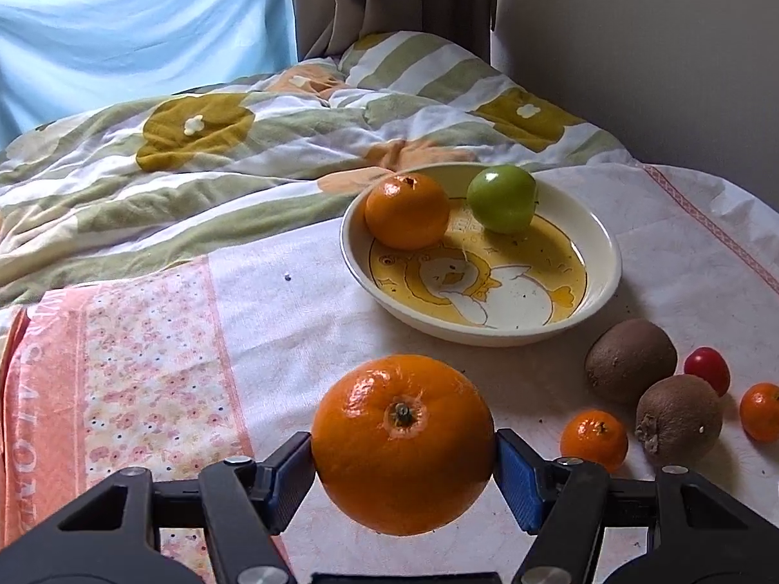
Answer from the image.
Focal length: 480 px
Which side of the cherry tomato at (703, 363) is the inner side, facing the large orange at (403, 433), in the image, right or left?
Left
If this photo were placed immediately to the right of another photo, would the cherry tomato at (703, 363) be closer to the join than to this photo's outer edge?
No
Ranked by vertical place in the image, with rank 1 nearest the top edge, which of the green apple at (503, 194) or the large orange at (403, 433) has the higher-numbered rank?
The large orange
